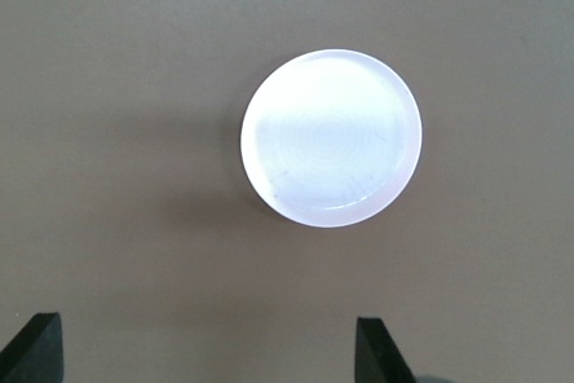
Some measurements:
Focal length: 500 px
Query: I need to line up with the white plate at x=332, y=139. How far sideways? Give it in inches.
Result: 4.1 in to the right
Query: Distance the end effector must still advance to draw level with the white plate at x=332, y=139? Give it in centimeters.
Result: 36.0 cm
